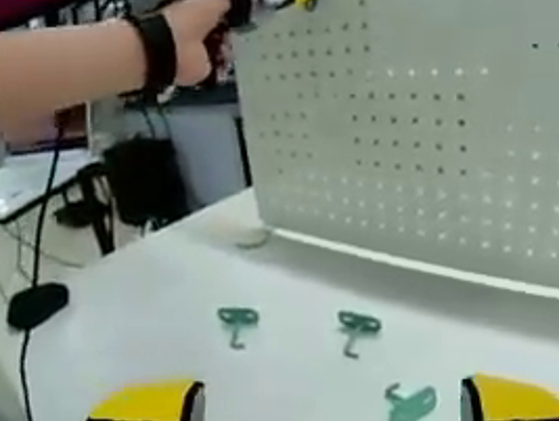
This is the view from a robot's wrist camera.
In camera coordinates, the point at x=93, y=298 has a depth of 0.551m.
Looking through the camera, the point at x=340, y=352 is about 0.394m away.
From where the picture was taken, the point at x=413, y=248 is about 0.499m away.
